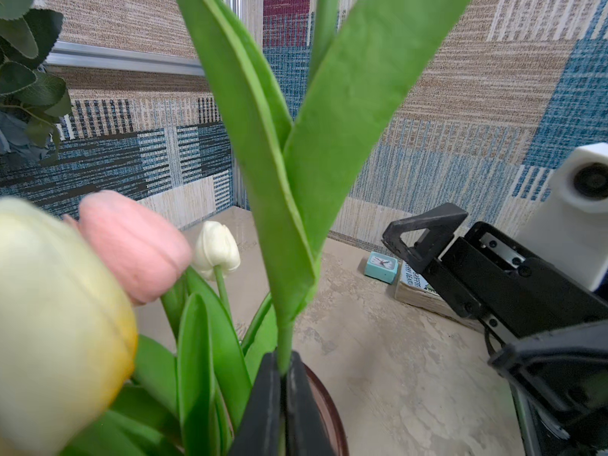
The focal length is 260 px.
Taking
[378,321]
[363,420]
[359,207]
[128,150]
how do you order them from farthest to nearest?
[359,207] → [128,150] → [378,321] → [363,420]

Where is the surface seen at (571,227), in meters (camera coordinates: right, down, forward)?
(0.178, -0.001, 0.190)

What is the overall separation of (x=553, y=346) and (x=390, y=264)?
457 mm

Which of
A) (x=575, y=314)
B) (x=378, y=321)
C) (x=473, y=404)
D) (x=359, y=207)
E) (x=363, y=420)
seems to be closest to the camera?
(x=575, y=314)

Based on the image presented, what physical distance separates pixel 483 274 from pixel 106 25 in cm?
65.8

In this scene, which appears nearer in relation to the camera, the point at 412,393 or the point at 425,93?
the point at 412,393

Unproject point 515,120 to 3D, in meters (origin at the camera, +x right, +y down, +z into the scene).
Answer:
(0.393, -0.189, 0.514)

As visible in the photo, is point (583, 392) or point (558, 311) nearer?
point (583, 392)

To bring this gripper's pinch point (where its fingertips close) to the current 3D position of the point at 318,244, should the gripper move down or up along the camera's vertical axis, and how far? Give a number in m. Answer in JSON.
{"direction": "up", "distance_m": 0.044}

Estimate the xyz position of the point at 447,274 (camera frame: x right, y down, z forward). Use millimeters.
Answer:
(126, 39, 241)

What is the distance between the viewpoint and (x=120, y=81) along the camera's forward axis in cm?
46.7

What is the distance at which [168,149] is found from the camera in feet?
1.987

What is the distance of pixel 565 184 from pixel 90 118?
25.62 inches

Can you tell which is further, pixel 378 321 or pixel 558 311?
pixel 378 321

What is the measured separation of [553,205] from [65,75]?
651mm

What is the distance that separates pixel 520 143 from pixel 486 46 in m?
0.181

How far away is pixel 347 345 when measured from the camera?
0.429 m

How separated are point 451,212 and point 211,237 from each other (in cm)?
20.3

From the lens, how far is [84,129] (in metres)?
0.436

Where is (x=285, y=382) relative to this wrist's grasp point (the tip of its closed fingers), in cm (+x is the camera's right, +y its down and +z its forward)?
(0.4, -0.4, -1.6)

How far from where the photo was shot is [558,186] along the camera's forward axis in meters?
0.189

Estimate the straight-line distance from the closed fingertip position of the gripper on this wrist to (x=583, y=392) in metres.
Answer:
0.176

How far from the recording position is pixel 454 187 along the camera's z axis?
600mm

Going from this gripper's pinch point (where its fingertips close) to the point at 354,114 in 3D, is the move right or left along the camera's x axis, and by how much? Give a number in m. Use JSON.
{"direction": "right", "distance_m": 0.021}

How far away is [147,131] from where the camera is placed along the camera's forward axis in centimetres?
54.6

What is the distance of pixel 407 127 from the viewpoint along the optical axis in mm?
593

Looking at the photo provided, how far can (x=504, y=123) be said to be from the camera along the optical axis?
521 millimetres
